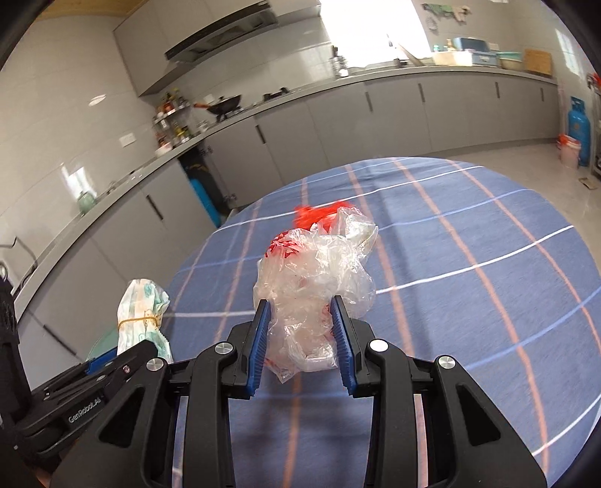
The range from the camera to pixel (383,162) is 40cm.
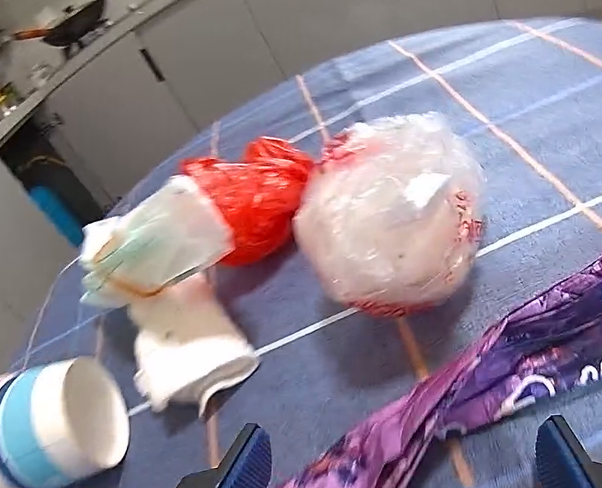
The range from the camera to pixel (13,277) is 109cm.
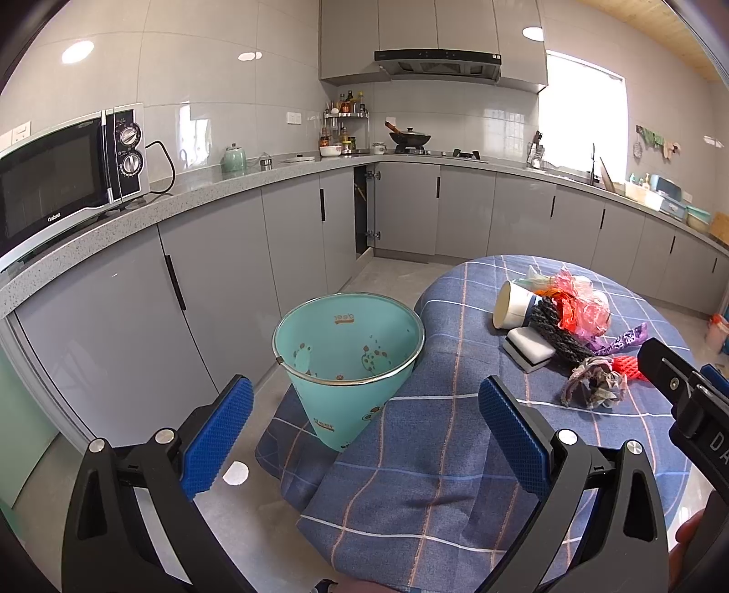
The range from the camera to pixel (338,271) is 153cm.
